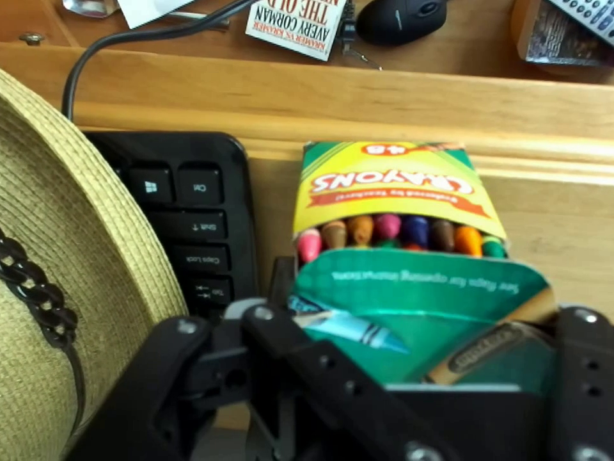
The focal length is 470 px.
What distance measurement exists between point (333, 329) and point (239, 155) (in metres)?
0.107

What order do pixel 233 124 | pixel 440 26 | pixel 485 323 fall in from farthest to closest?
pixel 440 26 > pixel 233 124 > pixel 485 323

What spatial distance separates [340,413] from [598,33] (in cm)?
55.2

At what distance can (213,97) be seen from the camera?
0.263 m

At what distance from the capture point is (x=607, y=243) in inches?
9.44

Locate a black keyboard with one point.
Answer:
(192, 224)

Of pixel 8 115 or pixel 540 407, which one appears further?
pixel 8 115

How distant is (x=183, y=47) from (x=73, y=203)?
46.1 cm

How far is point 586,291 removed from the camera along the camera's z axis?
0.843 feet

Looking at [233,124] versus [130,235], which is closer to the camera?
[130,235]

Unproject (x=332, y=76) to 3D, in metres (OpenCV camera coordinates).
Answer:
(0.014, -0.085, 0.261)

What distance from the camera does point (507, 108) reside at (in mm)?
256

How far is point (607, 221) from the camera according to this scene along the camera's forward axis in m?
0.233

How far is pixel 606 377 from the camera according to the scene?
91 millimetres

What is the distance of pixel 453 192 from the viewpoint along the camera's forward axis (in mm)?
172

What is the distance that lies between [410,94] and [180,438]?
217 millimetres

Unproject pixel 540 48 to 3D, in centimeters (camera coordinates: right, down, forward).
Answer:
(25.3, -19.6, 51.1)

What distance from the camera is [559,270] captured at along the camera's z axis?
251 mm
